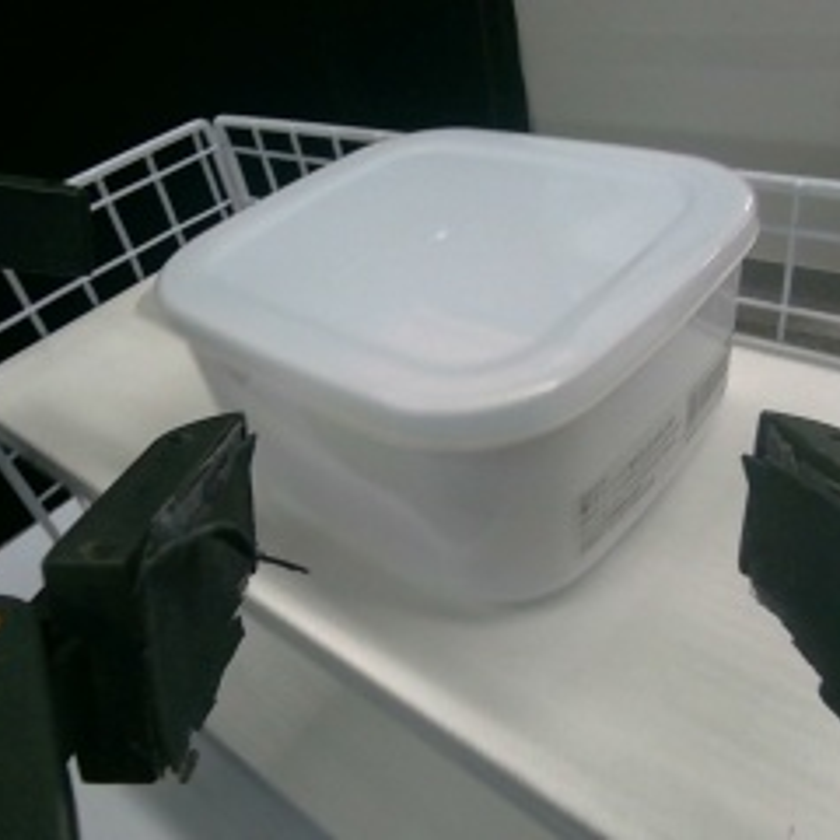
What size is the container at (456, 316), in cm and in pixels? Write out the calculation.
True span ~ 13.1 cm
Opposite edges: (171, 319), (715, 396)
Span in pixels = sqrt((715 - 171)**2 + (396 - 319)**2) = 549 px
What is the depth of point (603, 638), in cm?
16.2
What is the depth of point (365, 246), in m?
0.185
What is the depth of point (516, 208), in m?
0.188
